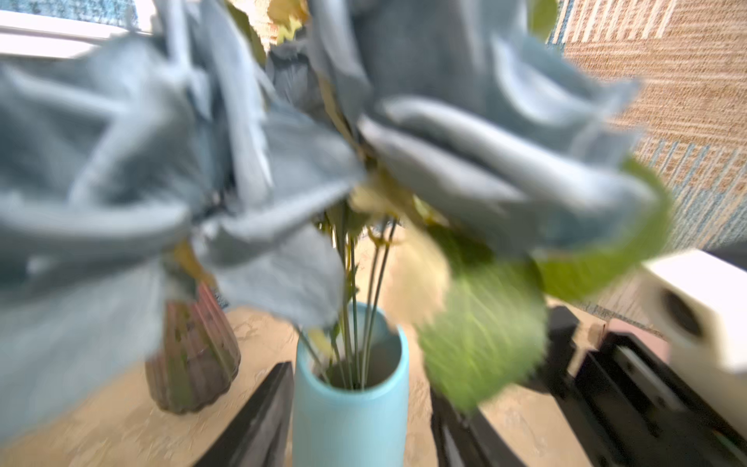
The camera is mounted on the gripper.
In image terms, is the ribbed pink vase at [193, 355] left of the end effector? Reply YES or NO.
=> YES
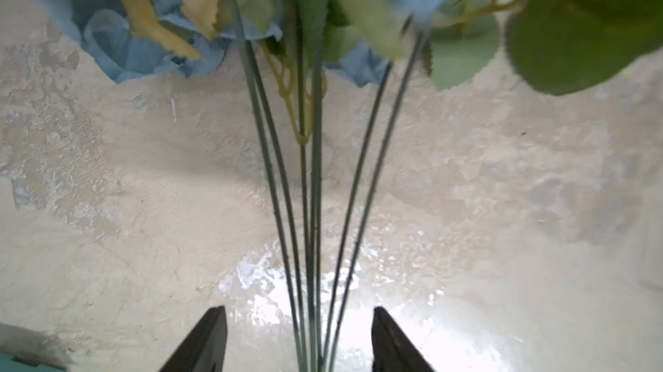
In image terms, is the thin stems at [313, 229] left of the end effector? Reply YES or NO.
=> NO
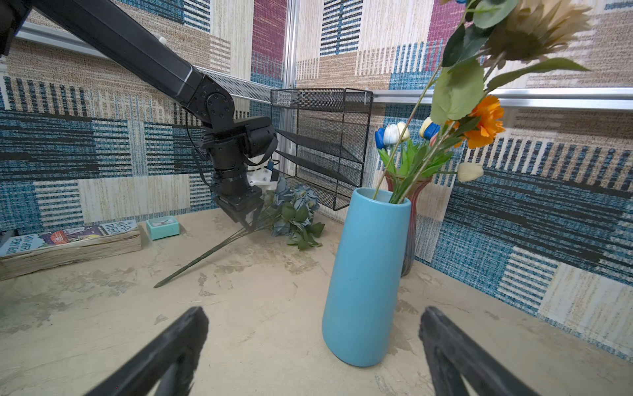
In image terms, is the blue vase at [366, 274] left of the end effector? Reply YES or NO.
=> NO
